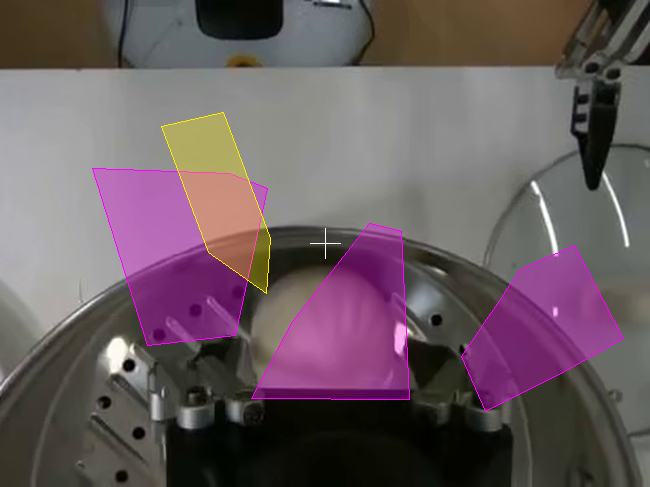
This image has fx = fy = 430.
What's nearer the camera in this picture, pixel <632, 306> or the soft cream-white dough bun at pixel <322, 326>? Comparing pixel <632, 306> and the soft cream-white dough bun at pixel <322, 326>, the smaller distance from the camera belongs to the soft cream-white dough bun at pixel <322, 326>.
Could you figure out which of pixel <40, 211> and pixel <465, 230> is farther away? Comparing how far pixel <40, 211> and pixel <465, 230> are from the camera, the farther is pixel <465, 230>.
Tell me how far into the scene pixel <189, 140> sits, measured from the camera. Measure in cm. The camera sees pixel <189, 140> at a depth of 36.8 cm.
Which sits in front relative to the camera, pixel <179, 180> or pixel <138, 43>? Between pixel <179, 180> and pixel <138, 43>, the one closer to the camera is pixel <179, 180>.
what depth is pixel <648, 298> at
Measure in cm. The estimated depth of pixel <648, 298> from the camera is 36.6 cm.
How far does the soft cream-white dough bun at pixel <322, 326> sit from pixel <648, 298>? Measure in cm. The vector from pixel <648, 298> to the soft cream-white dough bun at pixel <322, 326> has a length of 30.3 cm.
